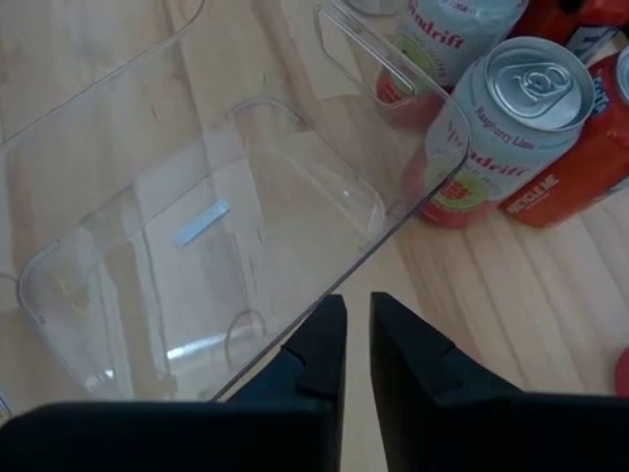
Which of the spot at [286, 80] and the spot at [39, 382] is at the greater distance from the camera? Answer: The spot at [286, 80].
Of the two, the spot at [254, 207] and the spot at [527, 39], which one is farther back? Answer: The spot at [254, 207].
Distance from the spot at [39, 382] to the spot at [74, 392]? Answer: 0.022 metres.
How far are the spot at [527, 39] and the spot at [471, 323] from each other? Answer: 0.173 metres.
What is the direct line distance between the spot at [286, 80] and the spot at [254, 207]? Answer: 0.114 metres.
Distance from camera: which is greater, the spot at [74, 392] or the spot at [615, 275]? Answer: The spot at [615, 275].
